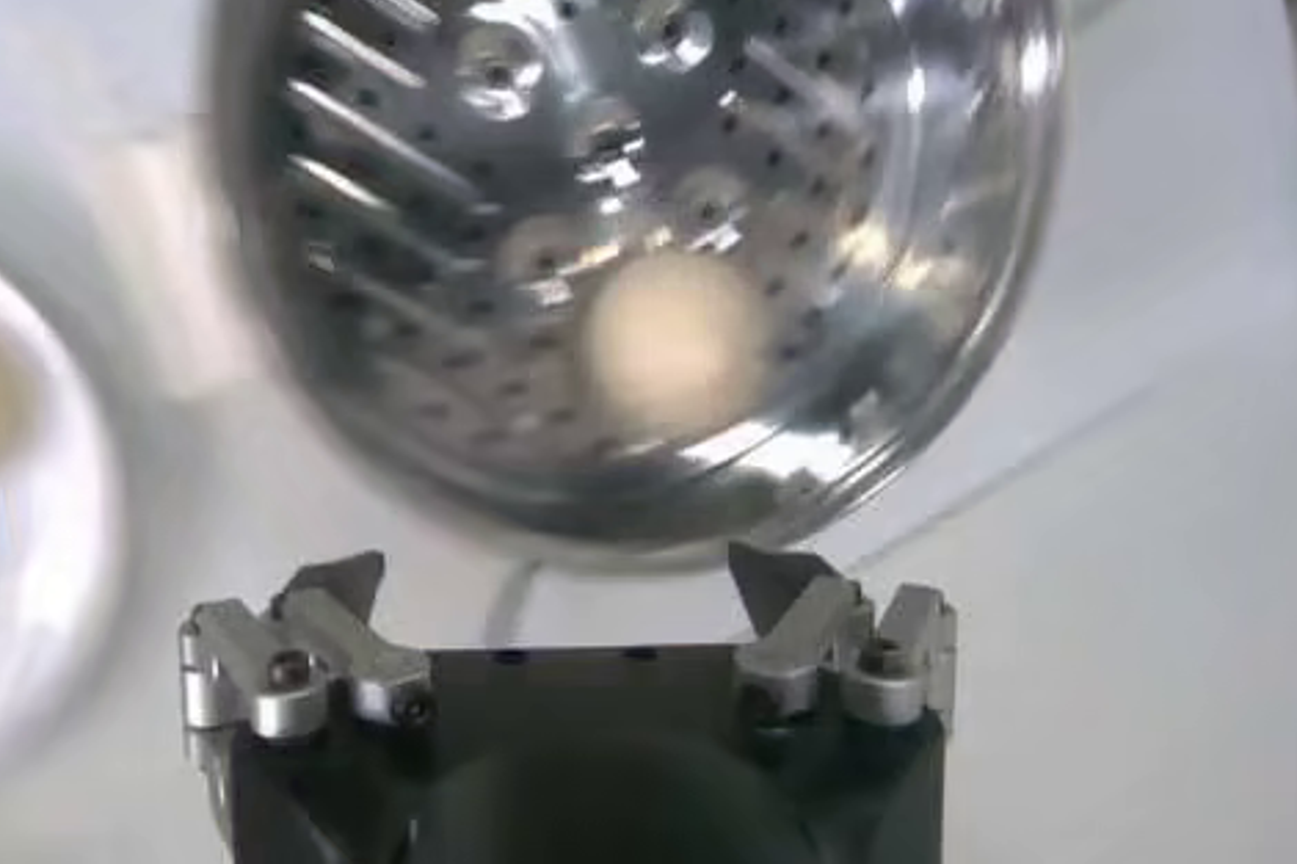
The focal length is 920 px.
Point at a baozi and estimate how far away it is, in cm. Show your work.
Location: (671, 327)
Edge pixels: (636, 260), (720, 428)
Span in pixels = √((720 - 636)² + (428 - 260)²) = 188 px
Physical span ≈ 7.3 cm
Depth = focal length × physical span / span in pixels = 920 × 7.3 / 188 = 35.7 cm
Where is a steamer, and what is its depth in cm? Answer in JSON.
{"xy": [478, 291], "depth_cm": 35.8}
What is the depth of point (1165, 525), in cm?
55.1
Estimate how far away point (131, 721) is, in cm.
49.6
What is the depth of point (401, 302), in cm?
35.1
